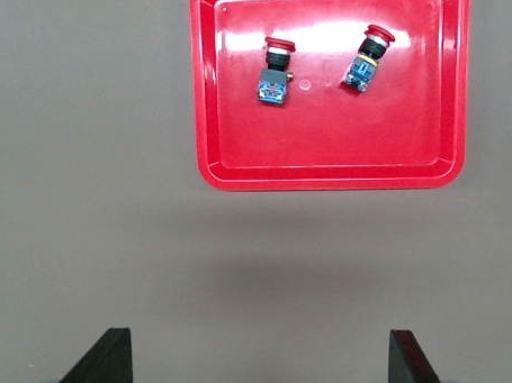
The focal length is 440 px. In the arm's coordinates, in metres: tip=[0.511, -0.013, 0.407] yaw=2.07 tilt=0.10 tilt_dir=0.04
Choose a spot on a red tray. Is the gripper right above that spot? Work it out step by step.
Red tray: at (394, 135)
Where the gripper would land: (294, 167)
Error right in the picture ≈ 0.128 m
Error up in the picture ≈ 0.039 m
Picture right, in the arm's axes = (cos(yaw), sin(yaw)) = (cos(2.07), sin(2.07)) = (-0.479, 0.878)
Picture up, in the arm's axes = (-sin(yaw), cos(yaw)) = (-0.878, -0.479)
Move = error right × picture right + error up × picture up = 0.128 × (-0.479, 0.878) + 0.039 × (-0.878, -0.479) = (-0.096, 0.094) m
Target = tip + move = (0.511, -0.013) + (-0.096, 0.094) = (0.415, 0.081) m
Length of the move = √((-0.096)² + 0.094²) = 0.134 m
Lined up (within 0.02 m)? 0.134 ≥ 0.02, so no
